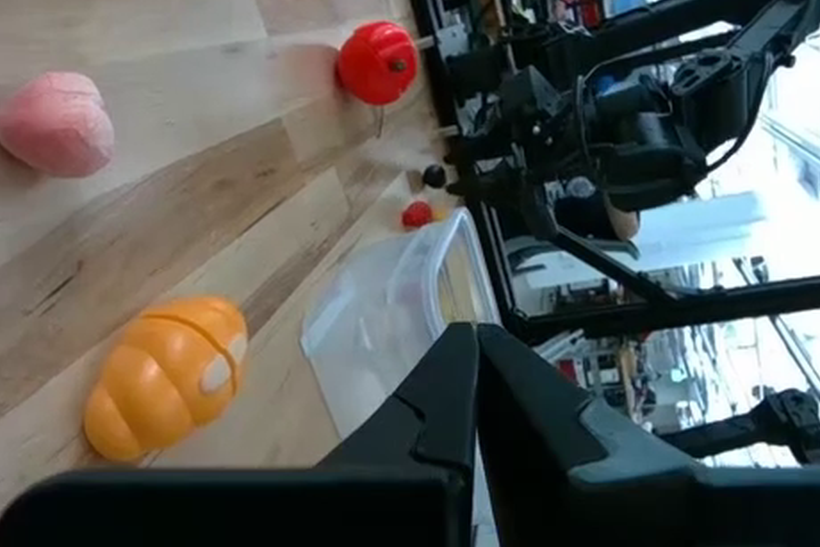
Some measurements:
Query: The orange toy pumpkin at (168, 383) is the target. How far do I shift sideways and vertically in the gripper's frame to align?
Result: left 10 cm; down 5 cm
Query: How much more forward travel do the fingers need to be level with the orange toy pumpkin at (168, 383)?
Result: ~6 cm
